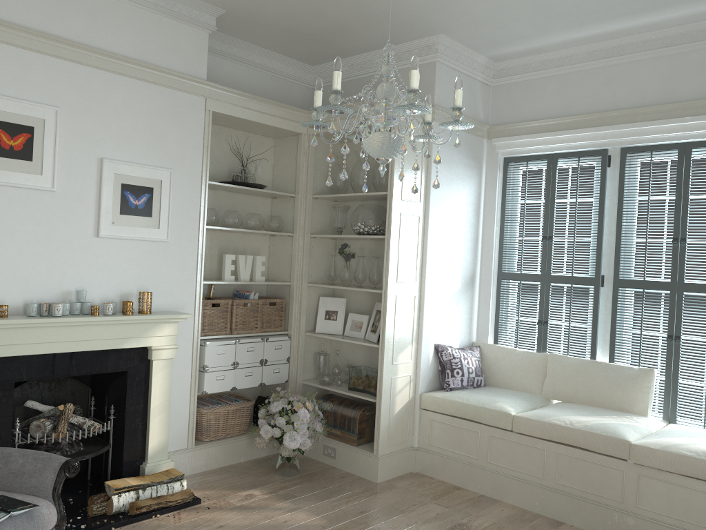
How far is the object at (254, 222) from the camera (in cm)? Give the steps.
Edge pixels: (242, 221), (264, 221)
Physical span ≈ 17.5 cm
Apparent span = 264 - 242 = 22 px
Focal length ≈ 610 px
Distance = focal length * physical span / apparent span = 610 * 17.5 / 22 = 485.2 cm
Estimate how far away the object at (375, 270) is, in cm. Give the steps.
Edge pixels: (375, 256), (375, 287)
Physical span ≈ 24.5 cm
Apparent span = 287 - 256 = 31 px
Distance = focal length * physical span / apparent span = 610 * 24.5 / 31 = 482.1 cm
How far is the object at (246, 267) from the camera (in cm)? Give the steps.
Edge pixels: (222, 267), (265, 269)
Physical span ≈ 34.5 cm
Apparent span = sqrt((265 - 222)^2 + (269 - 267)^2) = 43 px
Distance = focal length * physical span / apparent span = 610 * 34.5 / 43 = 489.4 cm
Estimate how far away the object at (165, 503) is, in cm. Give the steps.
Edge pixels: (128, 509), (193, 494)
Physical span ≈ 41.0 cm
Apparent span = sqrt((193 - 128)^2 + (509 - 494)^2) = 67 px
Distance = focal length * physical span / apparent span = 610 * 41.0 / 67 = 373.3 cm
